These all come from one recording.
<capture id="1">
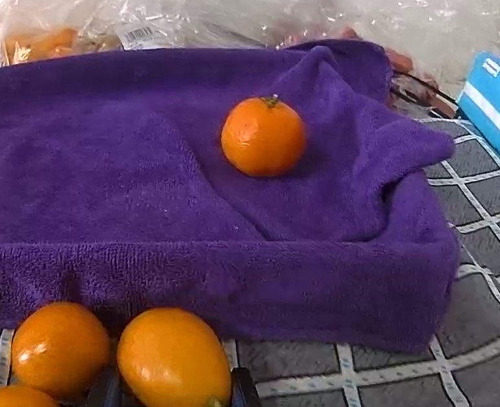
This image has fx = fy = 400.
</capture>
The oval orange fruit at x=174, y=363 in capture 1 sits 9.8 cm from the camera.
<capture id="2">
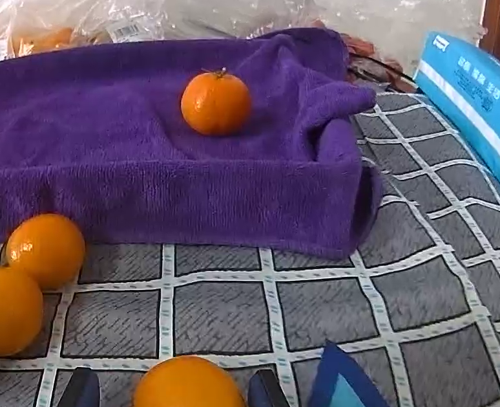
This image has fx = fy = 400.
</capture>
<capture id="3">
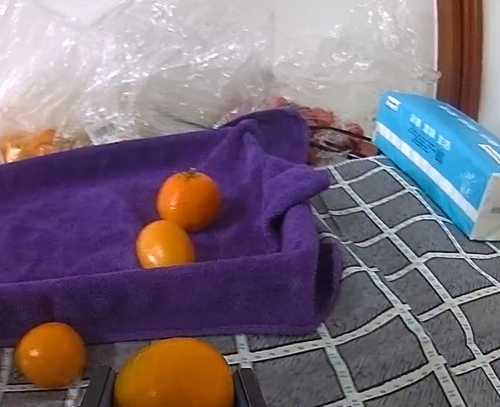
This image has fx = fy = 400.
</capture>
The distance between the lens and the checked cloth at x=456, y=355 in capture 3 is 16.9 cm.
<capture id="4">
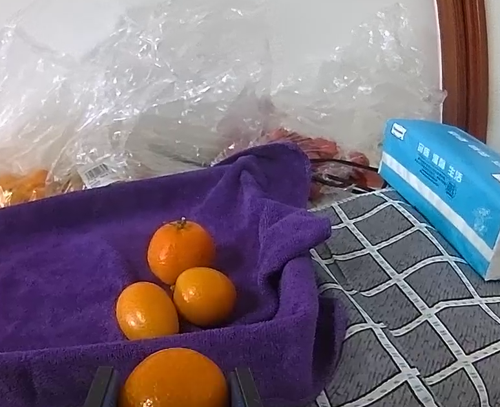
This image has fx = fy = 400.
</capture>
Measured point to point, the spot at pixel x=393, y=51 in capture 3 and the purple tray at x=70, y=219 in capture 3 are 38.8 cm apart.
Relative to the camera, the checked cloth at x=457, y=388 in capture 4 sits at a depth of 15.4 cm.
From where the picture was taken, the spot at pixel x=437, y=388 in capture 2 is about 12.3 cm away.
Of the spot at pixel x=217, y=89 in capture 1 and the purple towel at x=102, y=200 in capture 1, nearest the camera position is the purple towel at x=102, y=200 in capture 1.
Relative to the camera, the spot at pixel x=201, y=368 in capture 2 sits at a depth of 10.4 cm.
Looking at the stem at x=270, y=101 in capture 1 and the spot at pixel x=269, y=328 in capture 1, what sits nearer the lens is the spot at pixel x=269, y=328 in capture 1.
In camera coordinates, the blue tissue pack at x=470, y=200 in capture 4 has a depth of 23.6 cm.
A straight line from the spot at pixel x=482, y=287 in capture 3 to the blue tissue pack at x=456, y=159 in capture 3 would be 9.8 cm long.
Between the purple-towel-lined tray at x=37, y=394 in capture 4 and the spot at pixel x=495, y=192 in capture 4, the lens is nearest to the purple-towel-lined tray at x=37, y=394 in capture 4.
